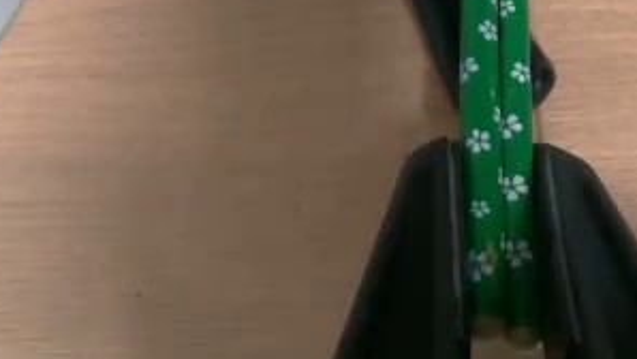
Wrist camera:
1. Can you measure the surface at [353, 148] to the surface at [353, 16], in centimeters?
Around 3.1 centimeters.
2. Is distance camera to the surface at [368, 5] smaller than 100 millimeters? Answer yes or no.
No.
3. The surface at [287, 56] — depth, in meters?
Depth: 0.145 meters.
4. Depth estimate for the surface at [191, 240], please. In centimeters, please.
Estimated at 13.2 centimeters.
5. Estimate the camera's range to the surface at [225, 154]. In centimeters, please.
It's 13.8 centimeters away.
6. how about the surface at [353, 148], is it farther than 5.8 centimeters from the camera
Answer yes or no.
Yes.
